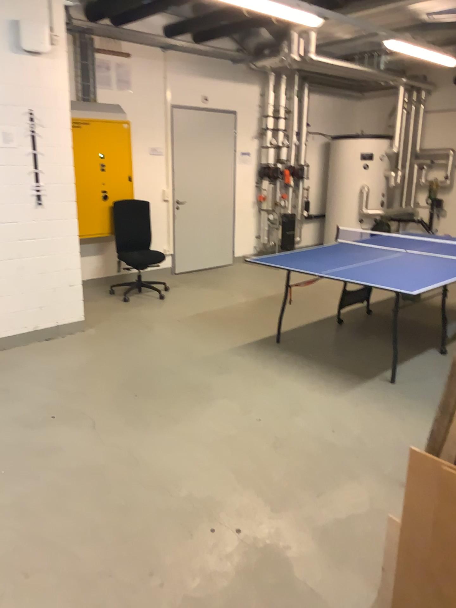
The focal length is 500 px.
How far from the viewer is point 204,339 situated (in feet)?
14.8

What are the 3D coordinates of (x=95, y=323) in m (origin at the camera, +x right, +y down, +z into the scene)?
(-1.27, 0.25, 4.84)

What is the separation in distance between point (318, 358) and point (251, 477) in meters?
1.75

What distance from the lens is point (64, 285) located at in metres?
4.49

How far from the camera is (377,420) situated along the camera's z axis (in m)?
3.14

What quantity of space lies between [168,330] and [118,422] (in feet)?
5.69

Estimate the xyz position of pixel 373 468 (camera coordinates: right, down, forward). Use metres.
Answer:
(0.77, 0.90, 2.64)

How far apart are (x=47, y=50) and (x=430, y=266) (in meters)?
3.48

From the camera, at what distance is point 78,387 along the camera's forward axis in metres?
3.52

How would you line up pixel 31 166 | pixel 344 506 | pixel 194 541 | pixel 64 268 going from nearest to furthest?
pixel 194 541
pixel 344 506
pixel 31 166
pixel 64 268

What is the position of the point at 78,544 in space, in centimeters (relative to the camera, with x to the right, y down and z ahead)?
(-62, 103, 209)

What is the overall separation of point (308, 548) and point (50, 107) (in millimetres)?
3695

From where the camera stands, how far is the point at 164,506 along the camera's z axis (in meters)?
2.34

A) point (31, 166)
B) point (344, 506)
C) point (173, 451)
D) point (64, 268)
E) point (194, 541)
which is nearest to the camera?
point (194, 541)

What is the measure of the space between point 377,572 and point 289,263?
2.52m

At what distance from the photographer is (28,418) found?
3088 mm

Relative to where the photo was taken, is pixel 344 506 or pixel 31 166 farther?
pixel 31 166

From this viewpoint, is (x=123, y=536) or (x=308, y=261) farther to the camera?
(x=308, y=261)

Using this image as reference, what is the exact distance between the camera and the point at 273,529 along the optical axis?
219 centimetres

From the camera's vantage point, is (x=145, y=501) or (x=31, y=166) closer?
(x=145, y=501)

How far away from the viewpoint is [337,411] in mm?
3256

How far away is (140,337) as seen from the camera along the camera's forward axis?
14.9 feet

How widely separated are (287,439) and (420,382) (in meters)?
1.32
